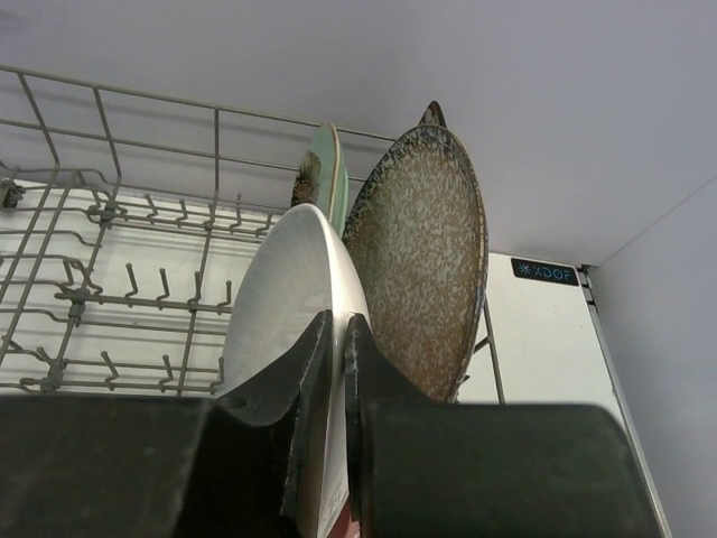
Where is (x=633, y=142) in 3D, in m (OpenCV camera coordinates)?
(0.306, -0.148, 0.484)

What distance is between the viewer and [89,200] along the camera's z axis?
48.6 cm

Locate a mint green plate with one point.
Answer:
(326, 168)

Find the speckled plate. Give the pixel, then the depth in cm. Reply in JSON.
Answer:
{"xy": [420, 270], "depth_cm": 31.1}

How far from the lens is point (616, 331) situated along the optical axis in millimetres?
637

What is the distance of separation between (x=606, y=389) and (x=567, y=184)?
0.273m

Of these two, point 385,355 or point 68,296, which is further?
point 68,296

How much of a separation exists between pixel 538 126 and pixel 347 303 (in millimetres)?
406

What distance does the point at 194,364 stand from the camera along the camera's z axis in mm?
430

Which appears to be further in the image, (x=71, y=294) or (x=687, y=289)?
(x=687, y=289)

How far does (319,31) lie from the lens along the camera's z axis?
374mm

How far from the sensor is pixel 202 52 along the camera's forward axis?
38.3 centimetres

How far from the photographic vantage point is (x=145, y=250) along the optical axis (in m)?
0.481

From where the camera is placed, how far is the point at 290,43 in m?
0.381

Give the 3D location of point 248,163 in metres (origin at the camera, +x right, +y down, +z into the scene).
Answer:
(-0.123, -0.125, 0.489)

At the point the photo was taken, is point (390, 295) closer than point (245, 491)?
No

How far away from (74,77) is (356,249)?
12.11 inches

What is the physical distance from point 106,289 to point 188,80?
0.224 meters

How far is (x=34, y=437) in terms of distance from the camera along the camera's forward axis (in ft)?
0.106
